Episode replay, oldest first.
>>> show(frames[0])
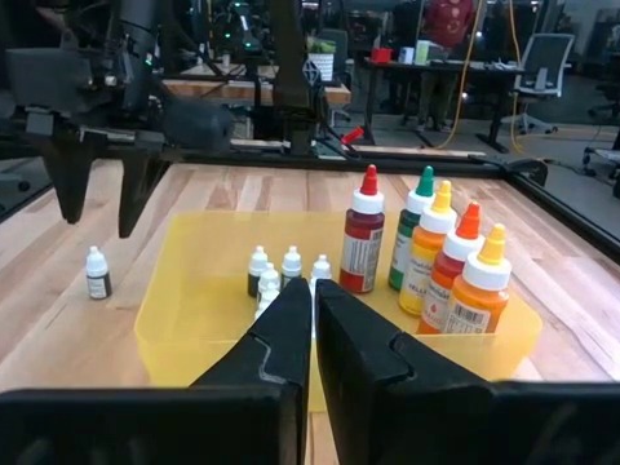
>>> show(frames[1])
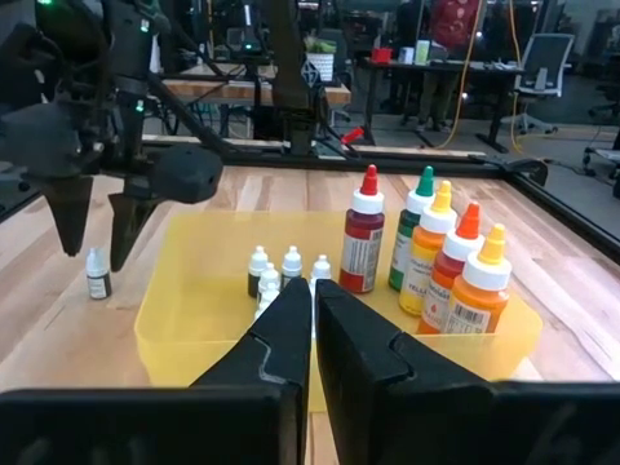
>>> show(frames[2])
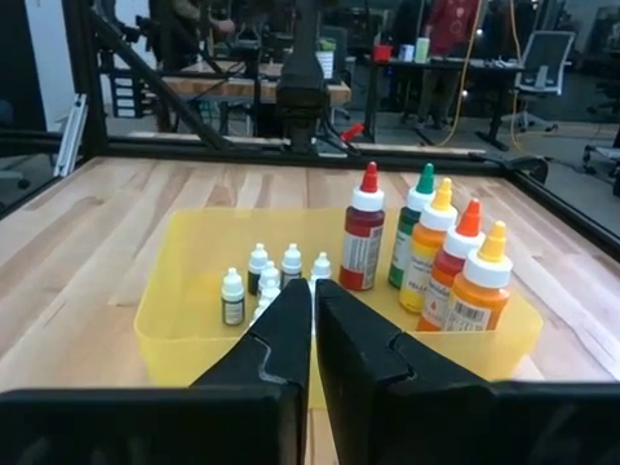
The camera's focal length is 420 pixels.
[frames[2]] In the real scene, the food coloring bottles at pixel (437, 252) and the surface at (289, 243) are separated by 14 cm, point to point.
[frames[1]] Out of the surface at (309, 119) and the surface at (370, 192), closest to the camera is the surface at (370, 192).
